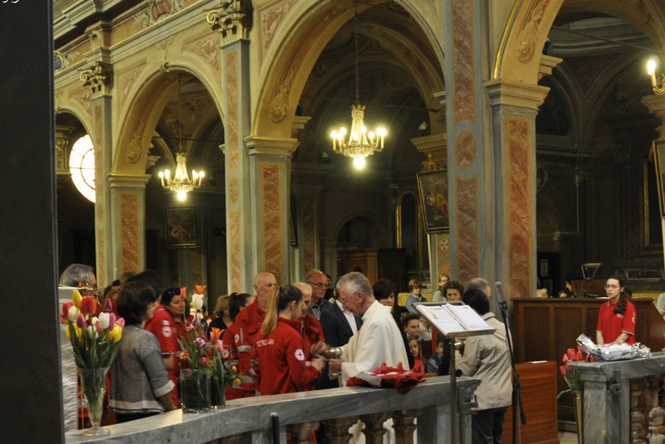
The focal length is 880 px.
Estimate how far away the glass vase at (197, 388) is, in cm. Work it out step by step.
Opposite edges: (194, 369), (194, 412)
Real size ≈ 22.7 cm
Apparent size = 412 − 369 = 43 px
Depth = focal length × real size ÷ apparent size = 880 × 22.7 ÷ 43 = 464.6 cm
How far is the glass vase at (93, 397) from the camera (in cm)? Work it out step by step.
Opposite edges: (93, 368), (95, 436)
Real size ≈ 30.6 cm
Apparent size = √((95 − 93)² + (436 − 368)²) = 68 px
Depth = focal length × real size ÷ apparent size = 880 × 30.6 ÷ 68 = 396.0 cm
